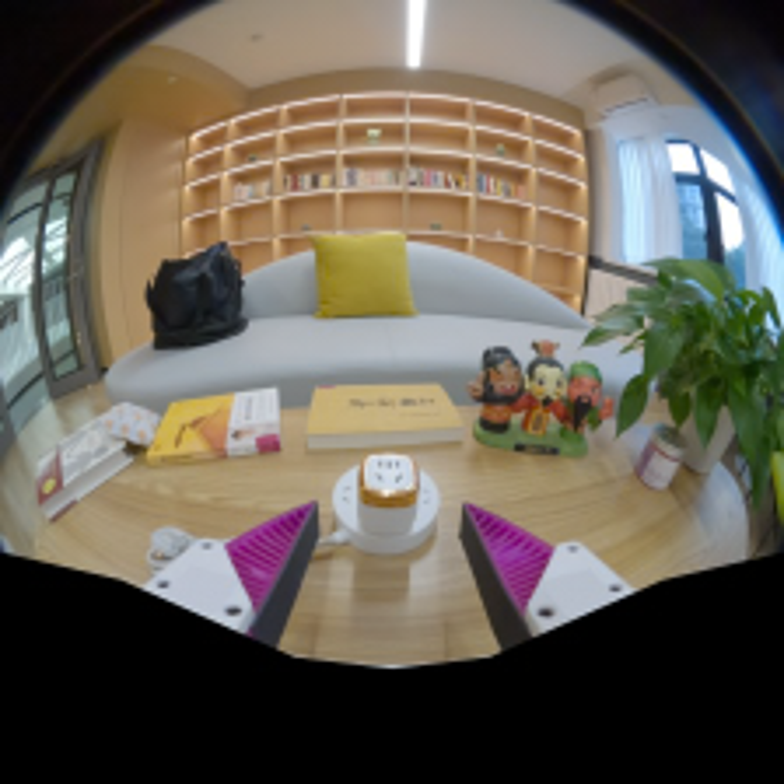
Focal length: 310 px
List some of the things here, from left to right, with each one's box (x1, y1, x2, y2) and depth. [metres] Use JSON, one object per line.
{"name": "light gray sofa", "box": [105, 242, 640, 413], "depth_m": 1.265}
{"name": "black bag", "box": [147, 242, 248, 350], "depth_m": 0.803}
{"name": "yellow hardcover book", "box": [147, 388, 280, 466], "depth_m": 0.389}
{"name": "wooden bookshelf", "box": [182, 91, 588, 312], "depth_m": 2.163}
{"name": "yellow hardcover book", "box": [308, 385, 462, 448], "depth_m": 0.406}
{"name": "yellow pillow", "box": [312, 231, 416, 318], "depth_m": 1.133}
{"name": "white round power strip", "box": [332, 466, 441, 556], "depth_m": 0.221}
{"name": "colorful figurine", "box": [469, 346, 522, 434], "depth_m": 0.363}
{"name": "colorful figurine", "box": [514, 340, 567, 438], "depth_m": 0.352}
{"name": "colorful figurine", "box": [560, 360, 612, 434], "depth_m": 0.345}

